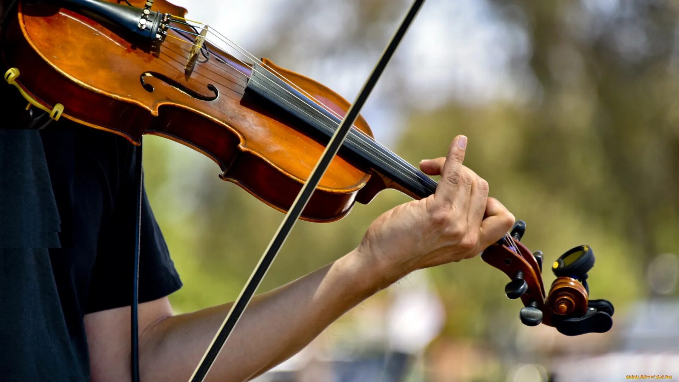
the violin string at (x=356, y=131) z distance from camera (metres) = 0.827
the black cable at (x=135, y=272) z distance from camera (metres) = 0.773
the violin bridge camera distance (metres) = 0.811
